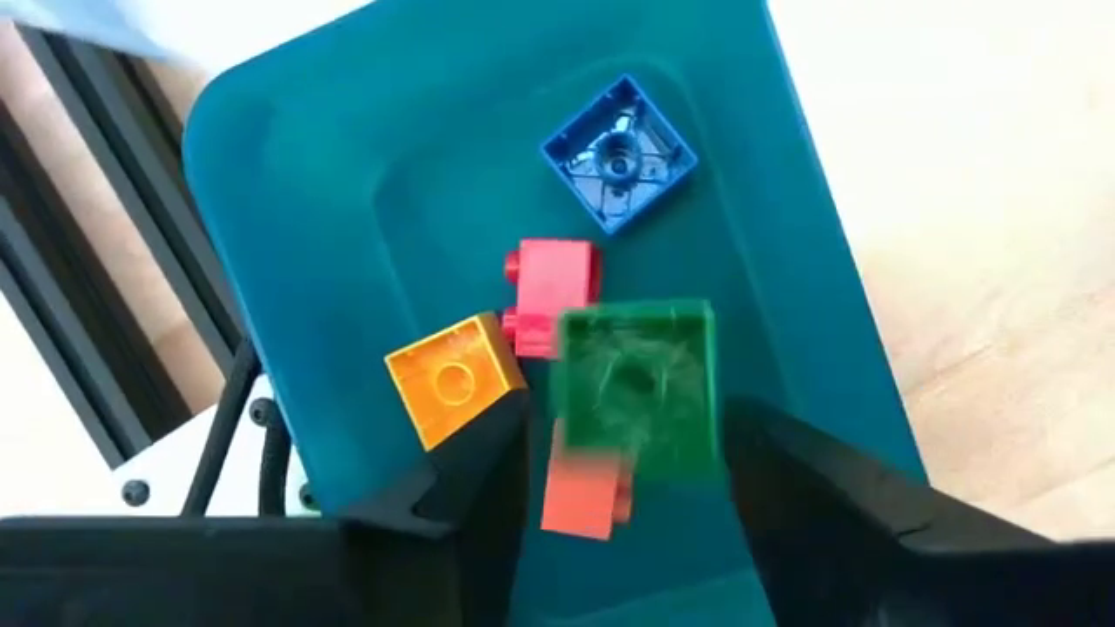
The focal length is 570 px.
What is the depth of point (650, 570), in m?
0.190
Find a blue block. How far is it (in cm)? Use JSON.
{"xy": [621, 157], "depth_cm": 15.9}
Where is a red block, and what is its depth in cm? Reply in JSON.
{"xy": [551, 267], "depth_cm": 15.0}
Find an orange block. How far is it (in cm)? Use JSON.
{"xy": [455, 371], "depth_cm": 16.5}
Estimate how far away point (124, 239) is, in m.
0.203
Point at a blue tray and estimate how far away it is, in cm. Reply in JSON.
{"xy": [373, 182], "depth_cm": 18.5}
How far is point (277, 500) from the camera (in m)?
0.172
